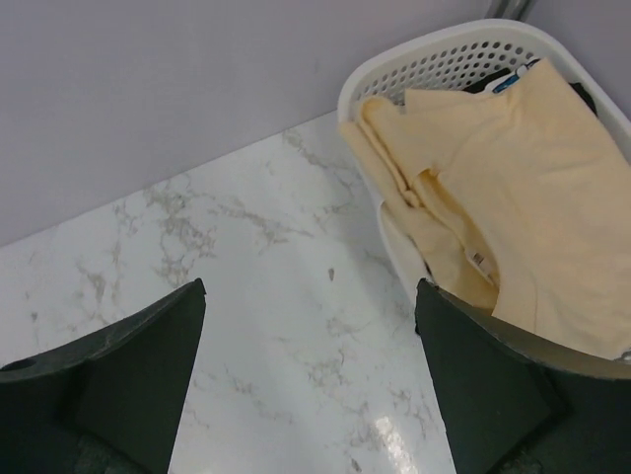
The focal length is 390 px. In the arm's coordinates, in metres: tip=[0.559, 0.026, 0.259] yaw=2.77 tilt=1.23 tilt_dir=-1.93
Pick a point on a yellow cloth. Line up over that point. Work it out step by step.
Yellow cloth: pixel (520, 162)
Spot straight below the gripper: (319, 346)
Offset right in the image: about 0.190 m
Offset up in the image: about 0.155 m
Image right, in the arm's axes = (cos(yaw), sin(yaw)) = (cos(2.77), sin(2.77)) = (-0.932, 0.363)
Image up, in the arm's axes = (-sin(yaw), cos(yaw)) = (-0.363, -0.932)
Move = offset right * image right + offset up * image up = 0.190 * (-0.932, 0.363) + 0.155 * (-0.363, -0.932) = (-0.233, -0.075) m
Goal = tip + move = (0.559, 0.026) + (-0.233, -0.075) = (0.326, -0.049) m
Length of the move = sqrt((-0.233)^2 + (-0.075)^2) = 0.245 m
Already lined up (within 0.02 m)? 0.245 >= 0.02, so no
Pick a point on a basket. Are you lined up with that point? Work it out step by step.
Basket: pixel (450, 58)
Spot straight below the gripper: (319, 346)
Offset right in the image: about 0.142 m
Offset up in the image: about 0.281 m
Image right, in the arm's axes = (cos(yaw), sin(yaw)) = (cos(2.77), sin(2.77)) = (-0.932, 0.363)
Image up, in the arm's axes = (-sin(yaw), cos(yaw)) = (-0.363, -0.932)
Move = offset right * image right + offset up * image up = 0.142 * (-0.932, 0.363) + 0.281 * (-0.363, -0.932) = (-0.234, -0.210) m
Goal = tip + move = (0.559, 0.026) + (-0.234, -0.210) = (0.325, -0.184) m
Length of the move = sqrt((-0.234)^2 + (-0.210)^2) = 0.314 m
Lined up (within 0.02 m)? 0.314 >= 0.02, so no
